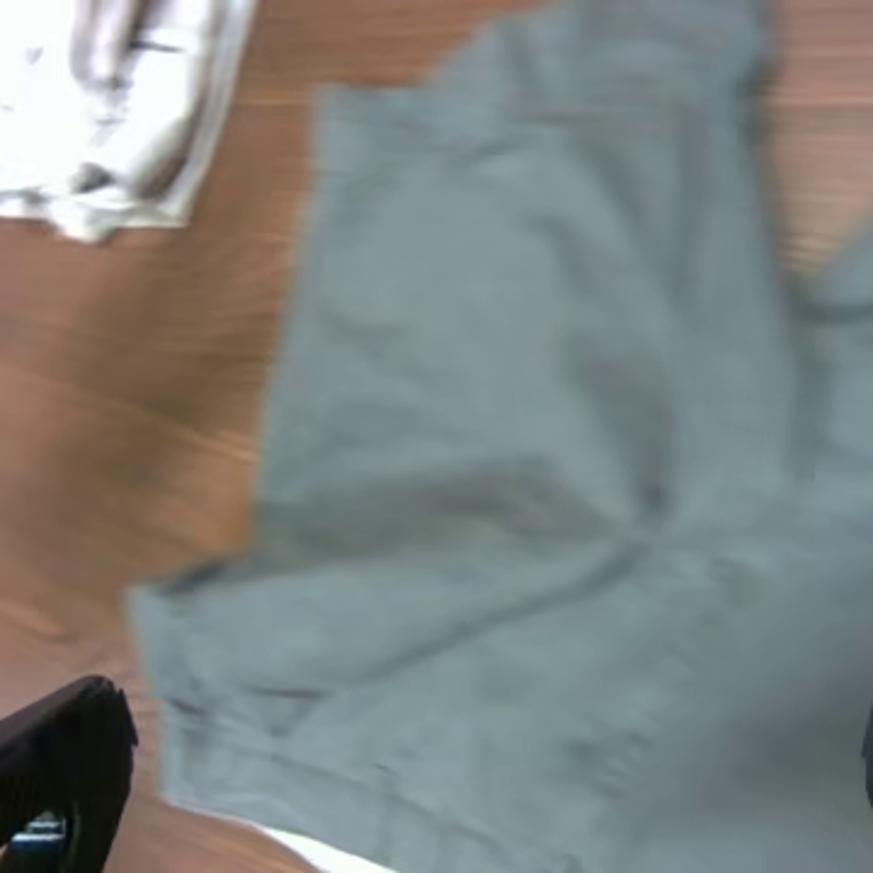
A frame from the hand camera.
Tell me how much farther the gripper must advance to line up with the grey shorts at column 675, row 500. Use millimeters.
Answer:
About 238 mm.
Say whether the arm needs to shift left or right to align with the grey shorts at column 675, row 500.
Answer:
Right.
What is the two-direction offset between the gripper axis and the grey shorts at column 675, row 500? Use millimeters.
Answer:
78 mm right and 103 mm down.
